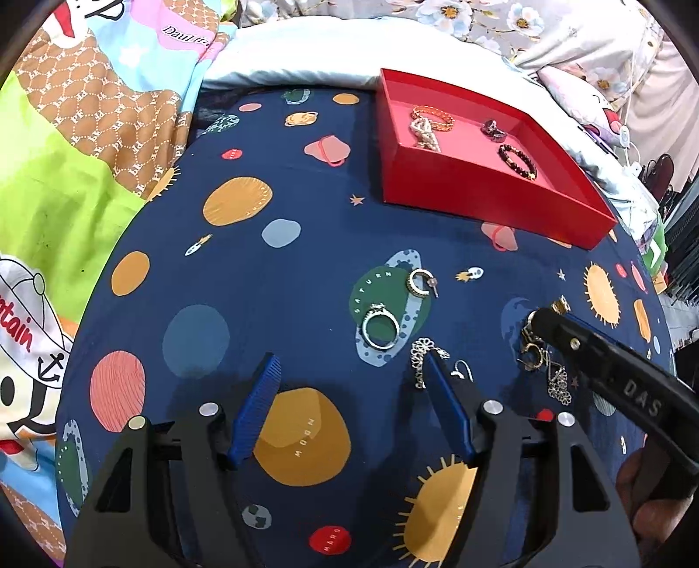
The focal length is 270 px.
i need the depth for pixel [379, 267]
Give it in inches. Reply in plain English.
Relative to the camera, pixel [379, 267] sits at a depth of 6.3 in.
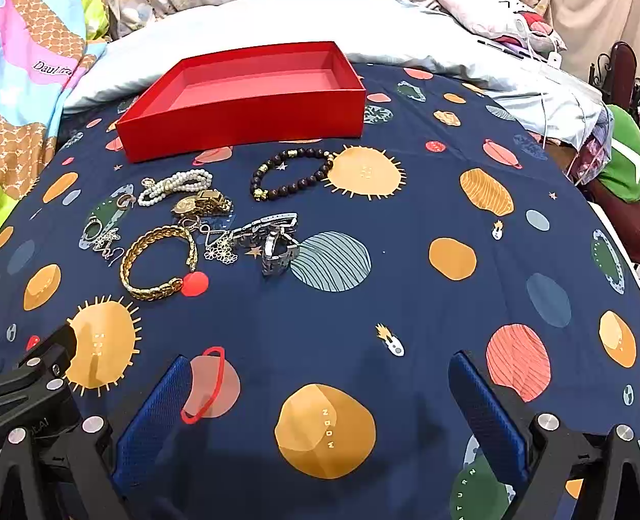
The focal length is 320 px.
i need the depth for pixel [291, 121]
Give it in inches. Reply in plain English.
Relative to the camera, pixel [291, 121] sits at a depth of 10.6 in.
